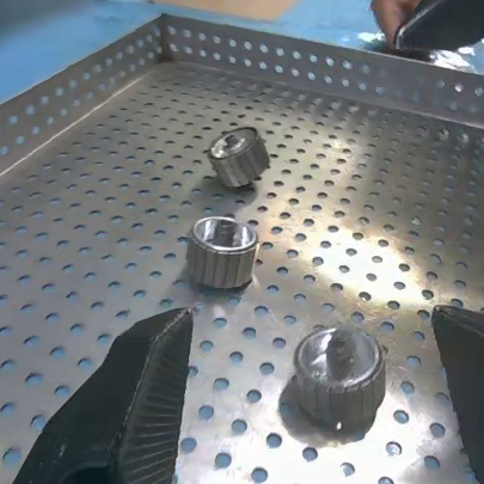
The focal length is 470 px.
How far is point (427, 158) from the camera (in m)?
0.326
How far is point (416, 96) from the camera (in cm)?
36.6
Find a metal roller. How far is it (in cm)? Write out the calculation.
Position in the image: (222, 243)
Edge pixels: (216, 286), (226, 218)
Size in the image = sqrt((226 - 216)^2 + (286 - 218)^2) = 69 px
True size: about 3.5 cm
Distance = focal length * true size / size in the image = 470 * 3.5 / 69 = 23.8 cm
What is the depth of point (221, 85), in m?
0.397
